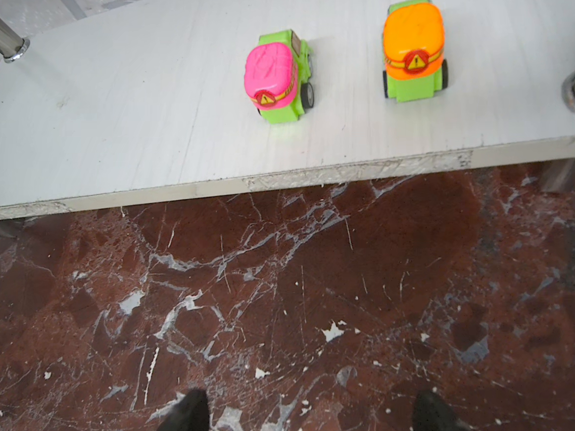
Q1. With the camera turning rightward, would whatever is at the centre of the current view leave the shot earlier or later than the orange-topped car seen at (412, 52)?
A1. Earlier.

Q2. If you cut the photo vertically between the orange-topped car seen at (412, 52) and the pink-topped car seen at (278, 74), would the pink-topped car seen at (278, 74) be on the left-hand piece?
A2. Yes.

